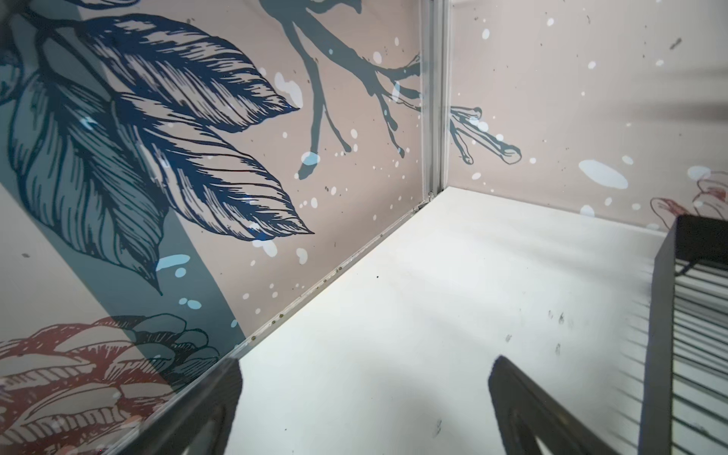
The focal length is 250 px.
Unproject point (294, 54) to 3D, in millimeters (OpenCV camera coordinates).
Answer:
(-81, -186, 303)

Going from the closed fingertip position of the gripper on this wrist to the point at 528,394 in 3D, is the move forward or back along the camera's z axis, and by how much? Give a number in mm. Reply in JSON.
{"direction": "back", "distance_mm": 21}

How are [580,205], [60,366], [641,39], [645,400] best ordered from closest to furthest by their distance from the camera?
[645,400] → [60,366] → [641,39] → [580,205]

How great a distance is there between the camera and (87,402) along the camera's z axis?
9.56 inches

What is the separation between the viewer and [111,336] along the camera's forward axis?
244 millimetres

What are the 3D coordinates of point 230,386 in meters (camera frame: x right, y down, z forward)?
(-0.046, 0.053, 0.089)

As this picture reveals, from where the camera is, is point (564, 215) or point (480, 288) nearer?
point (480, 288)

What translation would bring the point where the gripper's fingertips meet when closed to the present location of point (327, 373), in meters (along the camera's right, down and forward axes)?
(-0.033, 0.085, 0.153)

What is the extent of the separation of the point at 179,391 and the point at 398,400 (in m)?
0.266

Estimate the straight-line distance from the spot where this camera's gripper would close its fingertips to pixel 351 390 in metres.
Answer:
0.164

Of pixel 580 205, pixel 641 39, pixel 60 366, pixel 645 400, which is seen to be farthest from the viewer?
pixel 580 205

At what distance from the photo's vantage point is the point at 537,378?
0.217m

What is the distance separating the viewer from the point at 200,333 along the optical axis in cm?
30.4

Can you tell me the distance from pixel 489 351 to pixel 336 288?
0.184m

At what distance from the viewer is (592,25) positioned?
1.110 feet

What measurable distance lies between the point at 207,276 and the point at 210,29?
0.237 metres

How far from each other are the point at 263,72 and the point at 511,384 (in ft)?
1.075

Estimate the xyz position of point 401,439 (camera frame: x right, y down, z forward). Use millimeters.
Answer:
(30, 156, 196)

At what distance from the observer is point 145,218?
0.792 ft

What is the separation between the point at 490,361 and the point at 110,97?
0.386 m

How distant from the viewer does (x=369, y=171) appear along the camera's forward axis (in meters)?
0.447

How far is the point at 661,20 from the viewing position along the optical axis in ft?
0.987

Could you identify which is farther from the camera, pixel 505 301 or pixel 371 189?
pixel 371 189

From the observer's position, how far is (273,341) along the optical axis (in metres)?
0.284

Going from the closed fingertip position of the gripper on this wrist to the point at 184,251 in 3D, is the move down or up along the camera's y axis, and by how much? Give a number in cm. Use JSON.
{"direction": "up", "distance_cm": 2.2}

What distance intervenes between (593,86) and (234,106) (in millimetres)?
476

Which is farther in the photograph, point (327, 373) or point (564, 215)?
point (564, 215)
